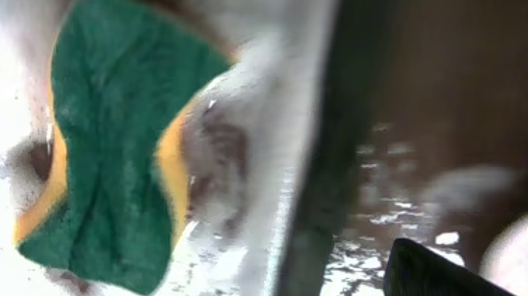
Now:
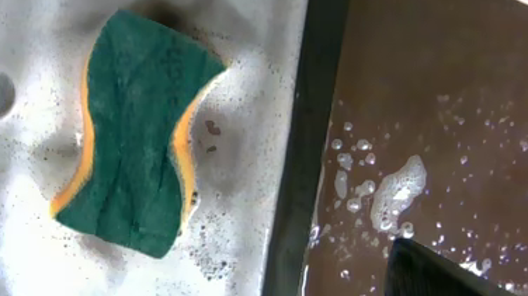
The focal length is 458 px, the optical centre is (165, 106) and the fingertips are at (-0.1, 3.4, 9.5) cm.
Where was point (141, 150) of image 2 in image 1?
[120, 169]
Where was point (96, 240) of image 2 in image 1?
[70, 275]
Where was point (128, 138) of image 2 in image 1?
[107, 151]
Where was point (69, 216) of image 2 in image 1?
[36, 248]
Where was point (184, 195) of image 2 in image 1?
[174, 216]
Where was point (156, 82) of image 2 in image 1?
[139, 84]
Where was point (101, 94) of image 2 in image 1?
[71, 98]
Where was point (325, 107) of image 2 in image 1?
[357, 110]
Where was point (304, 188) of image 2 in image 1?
[326, 211]
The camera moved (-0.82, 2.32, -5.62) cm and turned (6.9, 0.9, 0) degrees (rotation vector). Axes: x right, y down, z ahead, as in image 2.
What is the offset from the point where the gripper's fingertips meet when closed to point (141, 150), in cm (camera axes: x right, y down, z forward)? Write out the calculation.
Match in image 1: (120, 169)
Lens distortion: small
With the camera's turn undone = (120, 169) rotated by (-6.9, -0.9, 0) degrees = (112, 227)
Parallax in y = 227 − 150 = 77 px
Pixels from centre = 227 − 106 = 121 px
Depth = (focal length × move down − pixels from centre × move ahead) / parallax = (458 × 2.32 − 121 × (-5.62)) / 77 = (1062.56 − (-680.02)) / 77 = 1742.58 / 77 = 22.6 cm
Right of the camera = (x − centre x) × depth / focal length = (141 − 165) × 22.6 / 458 = -1.2 cm
Down from the camera = (y − centre y) × depth / focal length = (150 − 106) × 22.6 / 458 = 2.2 cm
From the fingertips = (right, down, depth) − fingertips = (-1.2, 2.2, 22.6) − (-0.1, 3.4, 9.5) = (-1.1, -1.2, 13.1) cm
Between the fingers? no
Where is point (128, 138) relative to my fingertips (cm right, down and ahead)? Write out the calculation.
Match in image 1: (107, 151)
Lens distortion: small
With the camera's turn undone = (107, 151) rotated by (-6.9, -0.9, 0) degrees = (98, 208)
Parallax in y = 208 − 138 = 70 px
Pixels from centre = 208 − 106 = 102 px
Depth = (focal length × move down − pixels from centre × move ahead) / parallax = (458 × 2.32 − 102 × (-5.62)) / 70 = (1062.56 − (-573.24)) / 70 = 1635.8 / 70 = 23.4 cm
Right of the camera = (x − centre x) × depth / focal length = (128 − 165) × 23.4 / 458 = -1.9 cm
Down from the camera = (y − centre y) × depth / focal length = (138 − 106) × 23.4 / 458 = 1.6 cm
From the fingertips = (right, down, depth) − fingertips = (-1.9, 1.6, 23.4) − (-0.1, 3.4, 9.5) = (-1.8, -1.8, 13.9) cm
Between the fingers? no
